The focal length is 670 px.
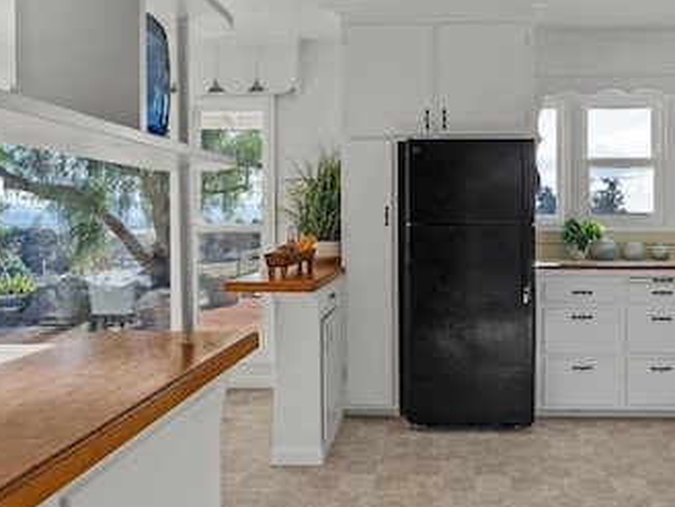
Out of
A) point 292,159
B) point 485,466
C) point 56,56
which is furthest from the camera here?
point 292,159

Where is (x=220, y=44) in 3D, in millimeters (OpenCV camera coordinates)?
(-801, -1471, 4782)

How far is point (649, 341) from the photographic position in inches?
156

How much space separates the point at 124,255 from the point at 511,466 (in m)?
3.21

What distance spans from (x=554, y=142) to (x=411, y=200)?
136cm

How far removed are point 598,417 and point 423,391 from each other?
1.15m

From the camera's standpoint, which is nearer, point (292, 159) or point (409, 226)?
point (409, 226)

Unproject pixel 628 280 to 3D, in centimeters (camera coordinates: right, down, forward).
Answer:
(179, 16, 397)

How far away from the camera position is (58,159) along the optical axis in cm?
509

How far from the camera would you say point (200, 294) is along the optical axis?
505 centimetres

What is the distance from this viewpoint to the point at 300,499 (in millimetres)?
3059

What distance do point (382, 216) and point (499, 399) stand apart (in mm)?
1270

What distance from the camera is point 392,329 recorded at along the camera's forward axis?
4078mm

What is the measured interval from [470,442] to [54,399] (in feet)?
9.95

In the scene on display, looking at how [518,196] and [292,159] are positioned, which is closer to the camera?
[518,196]

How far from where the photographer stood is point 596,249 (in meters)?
4.30

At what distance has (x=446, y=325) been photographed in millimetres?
3848

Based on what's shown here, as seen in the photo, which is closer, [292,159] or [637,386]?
[637,386]

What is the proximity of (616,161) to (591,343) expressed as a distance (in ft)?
4.36

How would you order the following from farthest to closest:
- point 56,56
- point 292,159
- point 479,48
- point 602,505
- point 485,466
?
point 292,159
point 479,48
point 485,466
point 602,505
point 56,56

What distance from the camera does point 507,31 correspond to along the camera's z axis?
3.92 m

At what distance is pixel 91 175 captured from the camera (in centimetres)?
513

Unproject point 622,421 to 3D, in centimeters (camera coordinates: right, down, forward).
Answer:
(175, 103, 400)
